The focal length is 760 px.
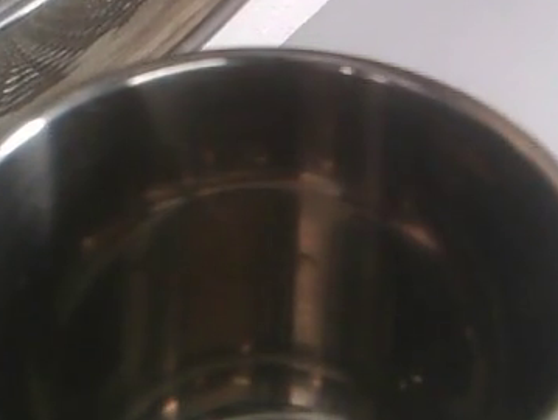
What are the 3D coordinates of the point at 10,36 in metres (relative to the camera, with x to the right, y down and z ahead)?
(-0.070, -0.045, 0.195)

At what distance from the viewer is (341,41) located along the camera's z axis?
989 millimetres

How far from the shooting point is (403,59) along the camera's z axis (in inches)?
38.54

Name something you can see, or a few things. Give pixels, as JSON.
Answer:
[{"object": "steel cup", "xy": [261, 290]}]

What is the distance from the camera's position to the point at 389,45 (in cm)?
98.1

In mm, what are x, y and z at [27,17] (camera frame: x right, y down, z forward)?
(-66, -50, 196)

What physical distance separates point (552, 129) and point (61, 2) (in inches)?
33.78

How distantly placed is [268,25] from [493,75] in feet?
1.805

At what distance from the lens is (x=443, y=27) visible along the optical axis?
3.186ft

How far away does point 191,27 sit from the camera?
7.74 inches

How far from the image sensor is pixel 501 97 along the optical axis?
96.4 centimetres

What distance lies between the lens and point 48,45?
7.84 inches

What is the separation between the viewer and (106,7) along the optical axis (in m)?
0.199
